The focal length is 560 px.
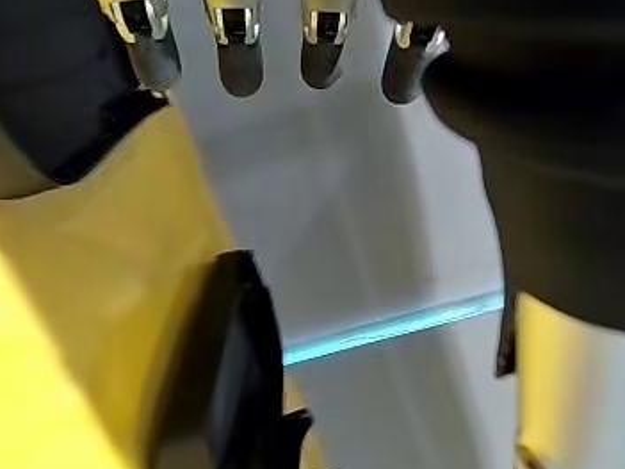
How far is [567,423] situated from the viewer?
91 mm

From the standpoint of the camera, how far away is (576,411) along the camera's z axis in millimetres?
88

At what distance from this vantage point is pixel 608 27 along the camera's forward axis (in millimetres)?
56

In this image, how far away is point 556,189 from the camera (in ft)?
0.226

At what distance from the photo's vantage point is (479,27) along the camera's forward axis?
0.212 ft

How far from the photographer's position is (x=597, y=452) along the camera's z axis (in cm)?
9.1

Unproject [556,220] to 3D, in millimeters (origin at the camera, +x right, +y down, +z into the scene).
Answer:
(30, -2, 72)

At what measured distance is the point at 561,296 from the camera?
0.257 ft

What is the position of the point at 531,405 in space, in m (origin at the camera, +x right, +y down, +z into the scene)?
(0.036, 0.028, 0.096)

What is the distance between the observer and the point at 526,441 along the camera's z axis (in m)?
0.101

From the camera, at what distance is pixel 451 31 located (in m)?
0.069

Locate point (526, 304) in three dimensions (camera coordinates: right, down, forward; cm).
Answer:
(3.1, 1.0, 8.5)
